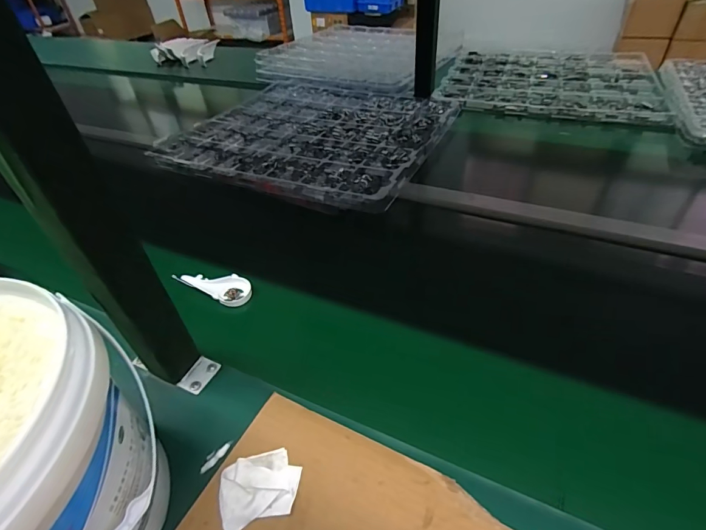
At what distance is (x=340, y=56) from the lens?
1.270 metres

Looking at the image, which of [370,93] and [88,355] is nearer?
[88,355]

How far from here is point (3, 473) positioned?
0.183 metres

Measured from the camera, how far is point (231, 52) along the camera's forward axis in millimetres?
1534

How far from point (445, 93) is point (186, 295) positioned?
825 millimetres

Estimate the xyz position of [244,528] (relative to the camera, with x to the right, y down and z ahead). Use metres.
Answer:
(-0.087, 0.210, 0.313)

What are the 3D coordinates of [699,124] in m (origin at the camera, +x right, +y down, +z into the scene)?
(0.668, -0.272, 0.757)

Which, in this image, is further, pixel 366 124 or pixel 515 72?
pixel 515 72

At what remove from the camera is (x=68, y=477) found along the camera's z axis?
208 millimetres

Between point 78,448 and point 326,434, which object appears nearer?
point 78,448

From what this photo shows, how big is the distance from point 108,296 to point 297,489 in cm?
22.9

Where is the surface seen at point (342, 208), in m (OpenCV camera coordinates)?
(-0.018, -0.094, 0.648)

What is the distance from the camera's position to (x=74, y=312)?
10.68 inches

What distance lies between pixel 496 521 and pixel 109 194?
0.398m

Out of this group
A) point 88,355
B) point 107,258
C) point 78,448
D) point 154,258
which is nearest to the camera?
point 78,448

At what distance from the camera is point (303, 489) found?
0.332 m

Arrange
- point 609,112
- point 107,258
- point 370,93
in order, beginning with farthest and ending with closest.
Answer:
point 370,93 → point 609,112 → point 107,258

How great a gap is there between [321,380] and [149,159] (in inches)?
21.97

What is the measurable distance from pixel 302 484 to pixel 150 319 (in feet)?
0.681

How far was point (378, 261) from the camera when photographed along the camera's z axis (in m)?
0.721

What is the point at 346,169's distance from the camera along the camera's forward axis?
711mm

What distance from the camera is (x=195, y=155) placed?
0.818 meters

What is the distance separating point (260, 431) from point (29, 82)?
12.68 inches
